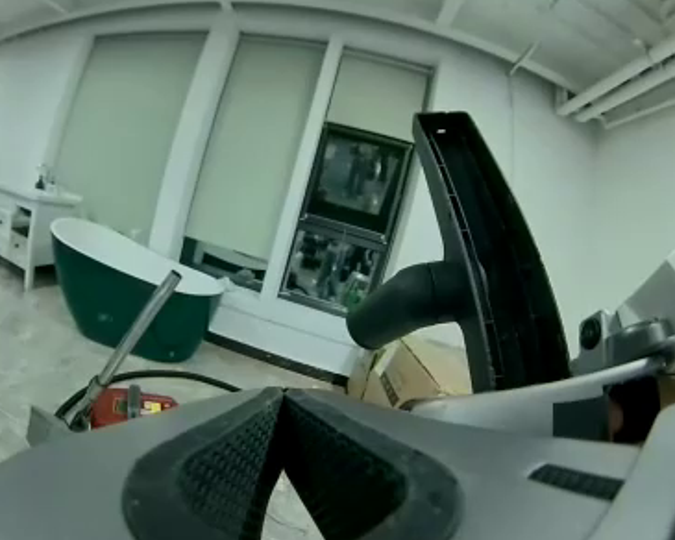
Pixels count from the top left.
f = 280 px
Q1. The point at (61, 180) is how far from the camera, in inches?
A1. around 71 inches

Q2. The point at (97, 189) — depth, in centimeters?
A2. around 184 centimeters

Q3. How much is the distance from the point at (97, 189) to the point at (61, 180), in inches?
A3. around 21 inches

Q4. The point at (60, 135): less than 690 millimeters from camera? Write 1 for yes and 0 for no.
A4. 0

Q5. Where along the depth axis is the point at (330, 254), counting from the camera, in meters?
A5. around 2.21 meters

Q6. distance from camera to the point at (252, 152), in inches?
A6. around 77 inches

